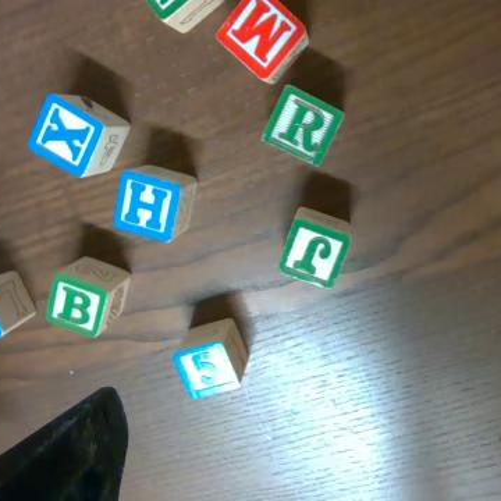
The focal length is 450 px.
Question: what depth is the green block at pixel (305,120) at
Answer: ~0.209 m

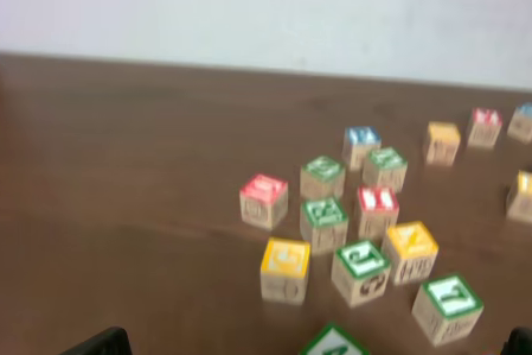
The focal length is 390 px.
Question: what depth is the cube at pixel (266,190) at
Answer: ~0.313 m

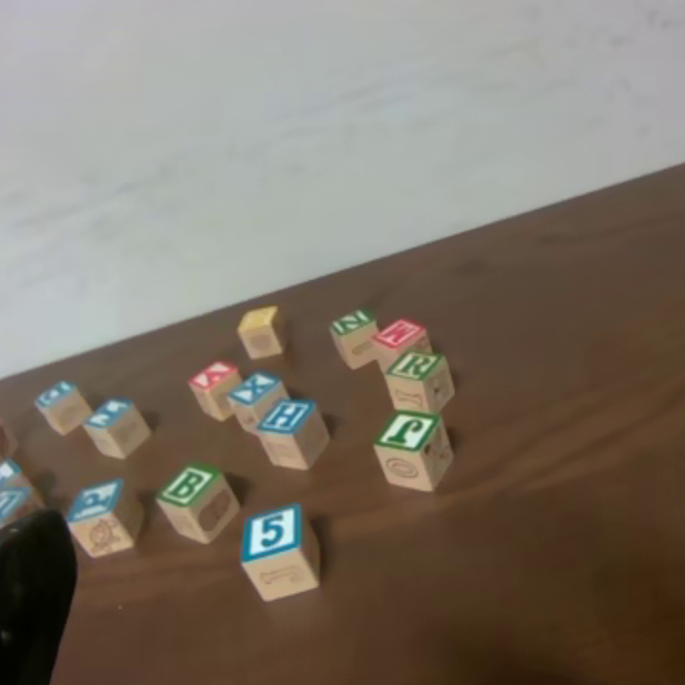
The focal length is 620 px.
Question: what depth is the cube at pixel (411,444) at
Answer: ~0.325 m

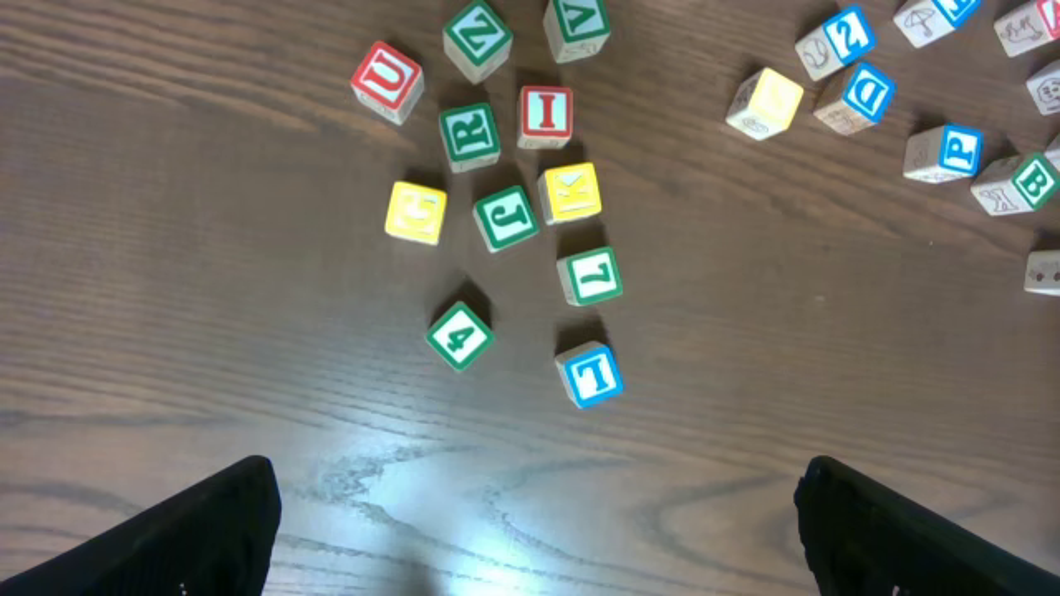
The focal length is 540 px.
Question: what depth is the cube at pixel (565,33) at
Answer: ~0.315 m

